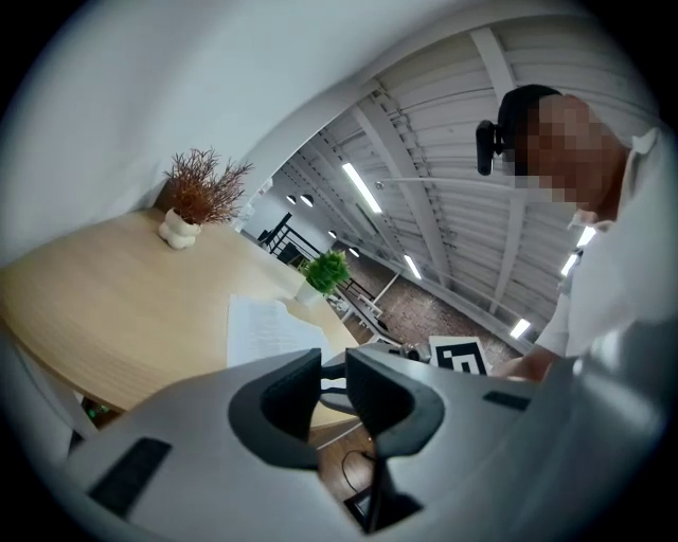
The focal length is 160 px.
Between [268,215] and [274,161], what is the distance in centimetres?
399.9

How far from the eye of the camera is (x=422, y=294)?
418.3cm

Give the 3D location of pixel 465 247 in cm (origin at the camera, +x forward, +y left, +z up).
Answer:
(265.1, -251.3, 46.3)

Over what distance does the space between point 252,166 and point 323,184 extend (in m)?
4.040

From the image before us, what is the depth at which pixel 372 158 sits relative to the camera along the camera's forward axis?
2.552 m

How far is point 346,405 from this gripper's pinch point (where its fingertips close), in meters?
0.095

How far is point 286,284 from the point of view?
30.55 inches

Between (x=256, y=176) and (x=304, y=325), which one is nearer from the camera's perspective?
(x=304, y=325)

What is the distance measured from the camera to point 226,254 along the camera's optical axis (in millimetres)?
530

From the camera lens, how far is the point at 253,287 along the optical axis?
0.501m

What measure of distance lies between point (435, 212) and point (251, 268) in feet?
10.244

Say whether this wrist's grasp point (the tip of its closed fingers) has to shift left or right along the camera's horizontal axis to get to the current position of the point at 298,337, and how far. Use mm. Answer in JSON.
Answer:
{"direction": "left", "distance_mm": 117}

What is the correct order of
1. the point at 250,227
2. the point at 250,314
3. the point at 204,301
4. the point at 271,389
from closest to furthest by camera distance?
1. the point at 271,389
2. the point at 204,301
3. the point at 250,314
4. the point at 250,227

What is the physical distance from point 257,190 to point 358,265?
4089 millimetres

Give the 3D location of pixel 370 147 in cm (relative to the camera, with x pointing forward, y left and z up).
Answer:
(234.9, -56.1, 213.9)

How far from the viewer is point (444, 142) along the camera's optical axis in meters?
1.408

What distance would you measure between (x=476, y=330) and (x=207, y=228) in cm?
519.4

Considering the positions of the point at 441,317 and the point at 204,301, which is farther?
the point at 441,317

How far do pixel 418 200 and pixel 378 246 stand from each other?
2.425 m

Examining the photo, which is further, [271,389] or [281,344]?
[281,344]

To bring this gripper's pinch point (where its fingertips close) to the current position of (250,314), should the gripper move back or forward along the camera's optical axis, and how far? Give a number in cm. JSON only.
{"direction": "forward", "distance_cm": 24.1}

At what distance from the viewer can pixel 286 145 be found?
1.146 m

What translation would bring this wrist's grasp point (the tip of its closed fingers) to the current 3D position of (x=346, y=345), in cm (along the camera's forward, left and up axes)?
(54.0, -3.1, -27.0)

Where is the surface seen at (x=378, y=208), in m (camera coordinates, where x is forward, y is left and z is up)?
(2.913, -0.785, 1.208)

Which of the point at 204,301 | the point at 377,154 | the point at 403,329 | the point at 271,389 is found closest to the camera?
the point at 271,389

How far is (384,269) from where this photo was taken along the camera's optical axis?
471.0 centimetres

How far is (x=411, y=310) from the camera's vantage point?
4158 mm
